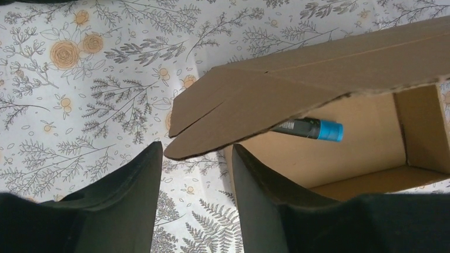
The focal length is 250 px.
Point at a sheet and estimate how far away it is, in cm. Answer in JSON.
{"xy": [73, 71], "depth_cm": 34.1}
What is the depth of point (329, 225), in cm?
4.4
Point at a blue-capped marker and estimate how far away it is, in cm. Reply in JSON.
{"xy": [310, 128], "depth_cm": 33.3}
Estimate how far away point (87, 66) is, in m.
0.342
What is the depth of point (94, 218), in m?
0.053
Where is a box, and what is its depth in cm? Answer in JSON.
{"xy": [399, 135], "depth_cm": 35.3}
